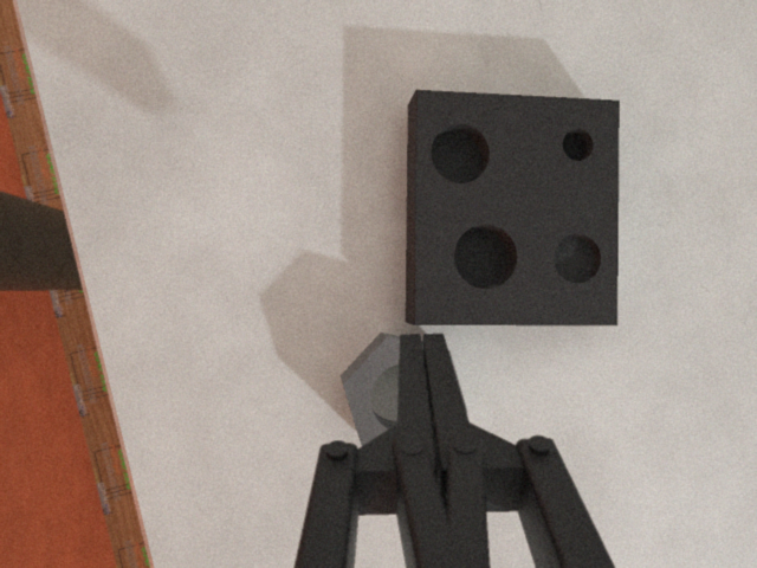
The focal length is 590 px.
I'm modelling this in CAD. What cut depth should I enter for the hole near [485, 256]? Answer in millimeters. About 11 millimeters
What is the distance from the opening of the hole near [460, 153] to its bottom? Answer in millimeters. About 10 millimeters
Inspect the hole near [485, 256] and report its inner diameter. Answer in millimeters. About 23 millimeters
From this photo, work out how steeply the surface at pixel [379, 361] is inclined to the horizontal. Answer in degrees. About 0 deg
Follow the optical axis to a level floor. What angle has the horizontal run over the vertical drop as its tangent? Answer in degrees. About 7 deg
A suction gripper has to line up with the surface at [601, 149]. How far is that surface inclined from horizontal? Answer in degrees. About 0 deg
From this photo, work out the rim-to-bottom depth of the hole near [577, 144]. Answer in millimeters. About 10 millimeters
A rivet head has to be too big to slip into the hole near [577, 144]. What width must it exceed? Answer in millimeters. About 12 millimeters
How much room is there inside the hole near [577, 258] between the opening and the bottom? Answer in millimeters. About 5 millimeters
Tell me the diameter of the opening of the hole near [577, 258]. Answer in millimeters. About 18 millimeters
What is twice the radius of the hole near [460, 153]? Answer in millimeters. About 21 millimeters
